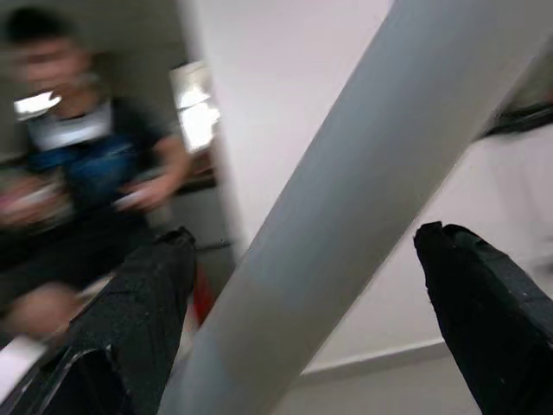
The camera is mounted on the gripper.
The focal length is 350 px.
what is distance of the spot at x=245, y=379 to the camera
Measure in metres.
Answer: 0.092
please estimate depth for the spot at x=247, y=393
Measure in metres.
Answer: 0.094
How far off is the spot at x=498, y=289 from whoever took this picture? Measure in metres.
Answer: 0.067
What distance is the spot at x=341, y=303 from the camera at? Measure in metres.
Answer: 0.094
Find the distance between the spot at x=434, y=140 and the camera. Measure in metres.
Answer: 0.072
Please verify whether the lens is less than 0.13 m from the spot at x=254, y=392. (yes/no)
Answer: Yes.
What's the camera depth reading for the spot at x=211, y=386? Measure in metres.
Answer: 0.093
